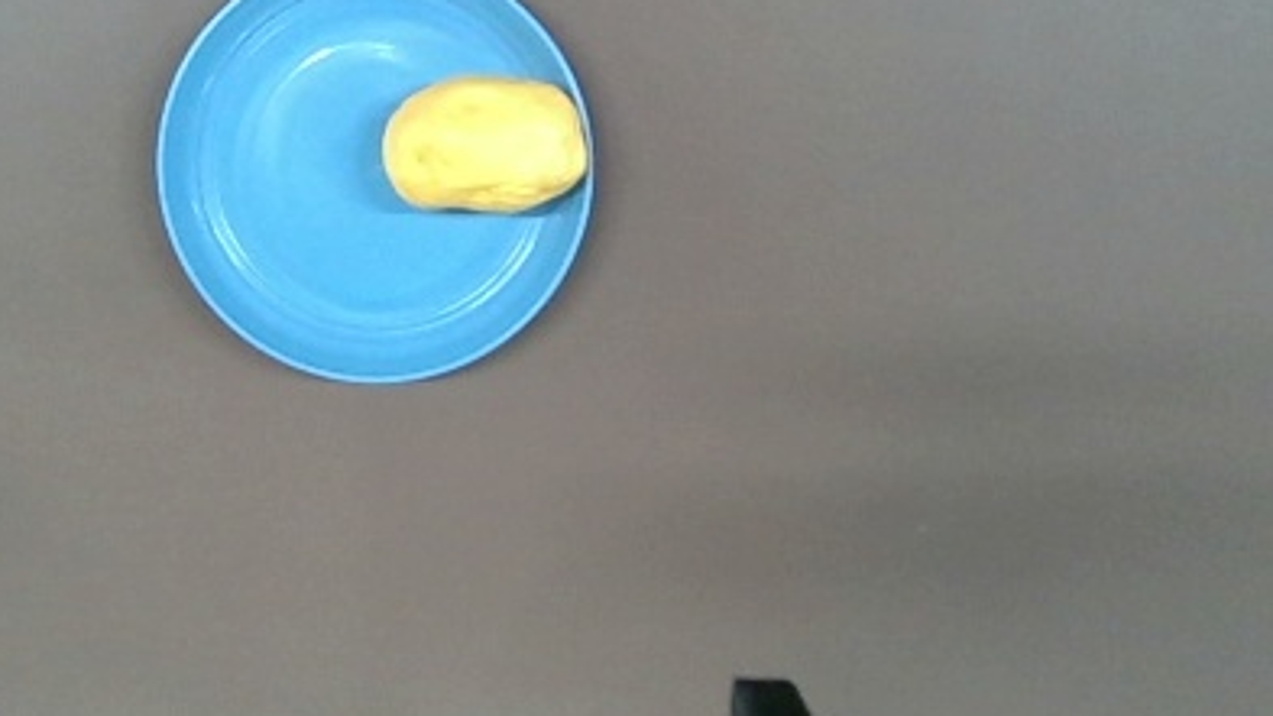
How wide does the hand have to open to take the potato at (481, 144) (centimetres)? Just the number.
5.9
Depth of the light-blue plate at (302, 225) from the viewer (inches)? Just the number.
23.4
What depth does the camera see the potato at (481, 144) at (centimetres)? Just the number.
54.9
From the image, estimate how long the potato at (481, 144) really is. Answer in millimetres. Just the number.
90
